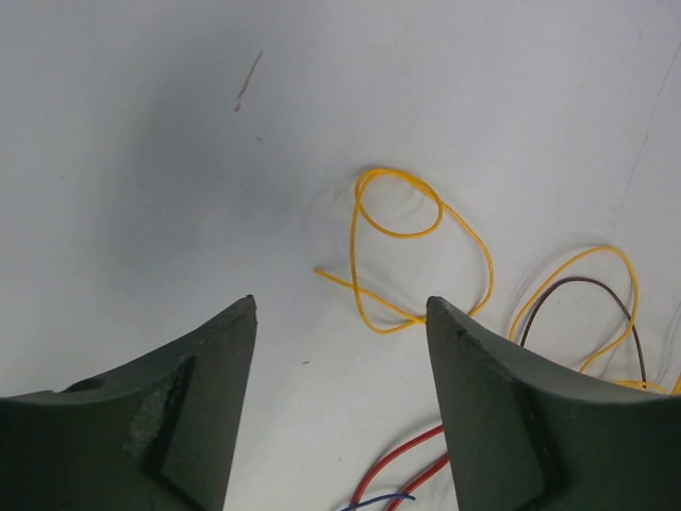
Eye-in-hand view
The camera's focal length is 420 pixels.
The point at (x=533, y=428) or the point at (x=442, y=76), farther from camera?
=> the point at (x=442, y=76)
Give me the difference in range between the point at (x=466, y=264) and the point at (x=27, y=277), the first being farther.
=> 5.1 cm
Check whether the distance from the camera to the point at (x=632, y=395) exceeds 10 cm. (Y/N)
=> N
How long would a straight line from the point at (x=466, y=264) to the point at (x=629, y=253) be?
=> 10.6 cm
